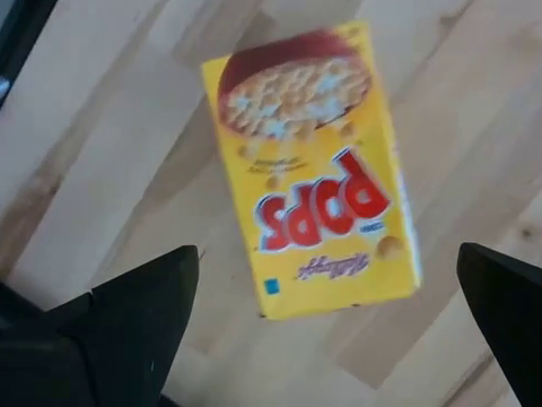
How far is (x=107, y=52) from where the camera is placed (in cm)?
21.0

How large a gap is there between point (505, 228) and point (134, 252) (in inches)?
8.23

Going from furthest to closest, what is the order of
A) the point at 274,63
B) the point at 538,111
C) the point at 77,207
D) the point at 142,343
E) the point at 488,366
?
the point at 77,207
the point at 488,366
the point at 538,111
the point at 274,63
the point at 142,343

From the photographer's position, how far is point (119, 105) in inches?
8.40

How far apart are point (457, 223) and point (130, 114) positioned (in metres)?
0.190

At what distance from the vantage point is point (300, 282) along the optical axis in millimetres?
170

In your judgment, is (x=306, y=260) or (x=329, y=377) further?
(x=329, y=377)

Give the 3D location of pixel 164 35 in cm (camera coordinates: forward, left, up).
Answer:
(20.4, 5.7, 9.1)

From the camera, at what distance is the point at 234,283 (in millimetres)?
216

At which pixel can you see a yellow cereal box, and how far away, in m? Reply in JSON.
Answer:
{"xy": [316, 204], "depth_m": 0.163}

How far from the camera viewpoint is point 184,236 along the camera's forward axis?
0.713 feet

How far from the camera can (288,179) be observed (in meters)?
0.163

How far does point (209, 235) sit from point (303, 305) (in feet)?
0.238

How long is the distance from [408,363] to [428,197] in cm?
9.6

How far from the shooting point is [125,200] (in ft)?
0.723

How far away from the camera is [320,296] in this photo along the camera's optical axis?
0.169 metres

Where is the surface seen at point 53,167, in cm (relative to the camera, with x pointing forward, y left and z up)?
(22.5, 12.6, 2.1)

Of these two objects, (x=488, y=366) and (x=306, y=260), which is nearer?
(x=306, y=260)
